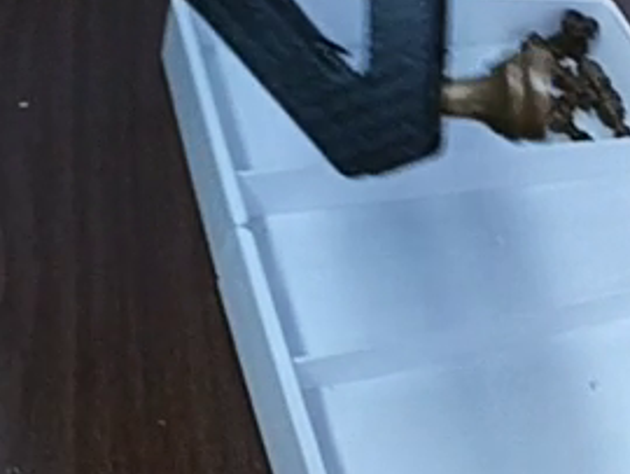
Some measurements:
Estimate the distance from the camera to the surface at 33,199. Measure in centimetres.
31.6 centimetres
Compute the depth of the surface at 211,66 in camera coordinates. Measure in centimetres.
37.9 centimetres
From the camera, how far is the surface at 400,393, in centimetres?
31.0 centimetres
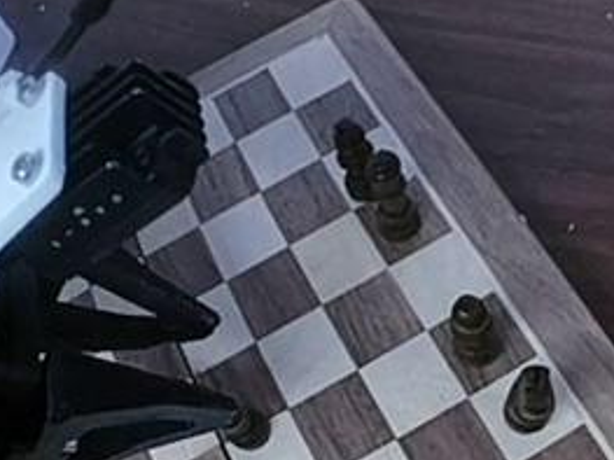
Estimate the distance from the camera to the surface at 337,194. Measure in centimetres.
33.0 centimetres
Compute the depth of the surface at 110,440 in camera coordinates. Measure in centimetres.
24.6 centimetres
From the camera, how far is the surface at 353,258, in centimetres?
31.5 centimetres
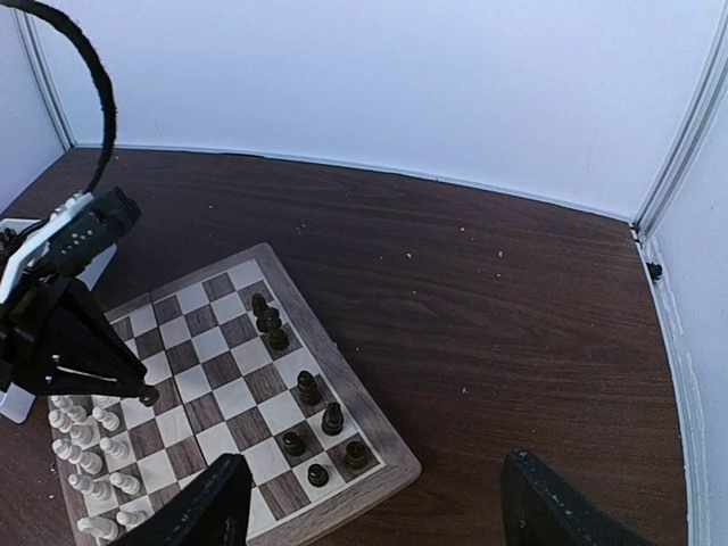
Estimate the distance from the camera to the surface at 309,83. Measure in centimetres.
51.2 centimetres
Compute the depth of the surface at 259,506 in camera coordinates. Measure in centimetres.
23.7 centimetres
From the camera, how far is the surface at 634,190, in centimetres?
49.7 centimetres
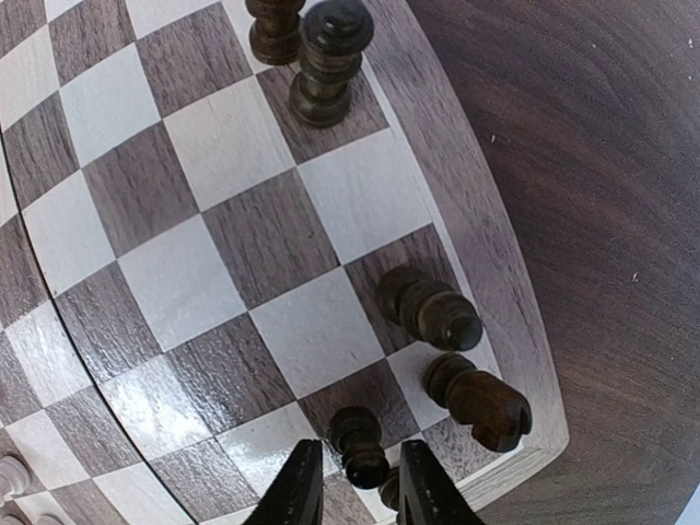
Estimate the distance from the camera to the surface at 152,28. Measure in centimetres.
8.8 centimetres
Compute the depth of the surface at 132,480 in camera coordinates. Measure in centimetres.
9.7 centimetres
From the camera, how far is the surface at 586,360, in centimetres?
15.2 centimetres
